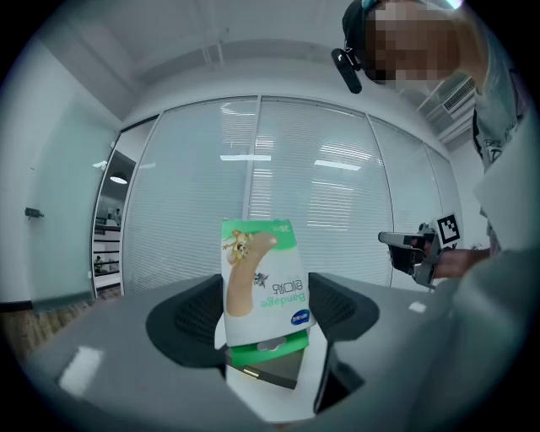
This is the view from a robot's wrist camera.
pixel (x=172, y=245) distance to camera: 741 millimetres
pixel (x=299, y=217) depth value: 771 millimetres
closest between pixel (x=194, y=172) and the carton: the carton
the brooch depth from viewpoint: not in frame
